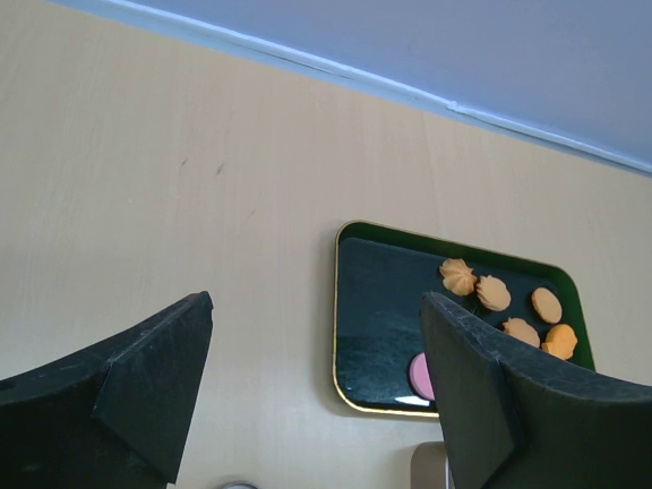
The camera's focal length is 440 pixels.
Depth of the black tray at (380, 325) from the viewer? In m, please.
0.424 metres
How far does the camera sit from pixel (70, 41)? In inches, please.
17.2 inches
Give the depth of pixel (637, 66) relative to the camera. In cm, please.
58.4 centimetres
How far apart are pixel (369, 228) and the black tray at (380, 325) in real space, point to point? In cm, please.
9.9 centimetres
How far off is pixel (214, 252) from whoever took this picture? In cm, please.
39.7 centimetres
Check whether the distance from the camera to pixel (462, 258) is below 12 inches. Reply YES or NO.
NO
